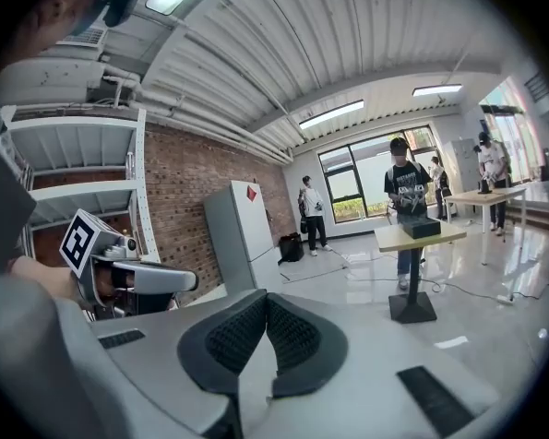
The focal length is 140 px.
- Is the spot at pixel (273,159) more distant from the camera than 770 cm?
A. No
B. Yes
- A
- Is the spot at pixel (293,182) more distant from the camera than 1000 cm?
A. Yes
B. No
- B
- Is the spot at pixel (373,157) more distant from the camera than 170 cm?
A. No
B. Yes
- B
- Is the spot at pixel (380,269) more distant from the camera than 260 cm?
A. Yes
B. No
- B
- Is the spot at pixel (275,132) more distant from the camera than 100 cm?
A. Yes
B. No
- A
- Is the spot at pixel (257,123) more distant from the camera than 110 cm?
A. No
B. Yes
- B
